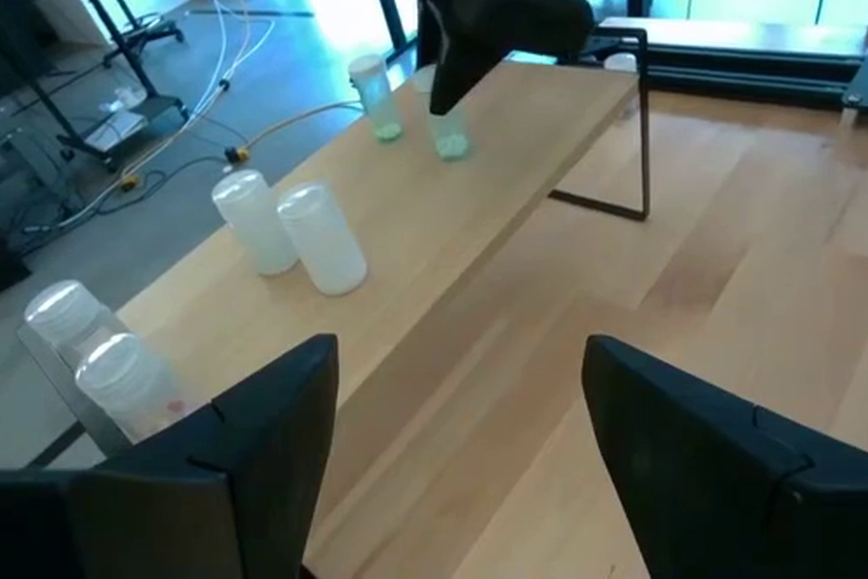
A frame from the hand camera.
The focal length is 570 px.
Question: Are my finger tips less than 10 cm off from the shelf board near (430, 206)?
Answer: no

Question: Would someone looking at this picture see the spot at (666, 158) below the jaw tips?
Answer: no

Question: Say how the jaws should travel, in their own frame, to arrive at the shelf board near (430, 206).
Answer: 0.3 cm to the right, 3.0 cm down and 26.4 cm forward

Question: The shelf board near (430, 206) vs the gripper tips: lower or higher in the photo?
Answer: higher

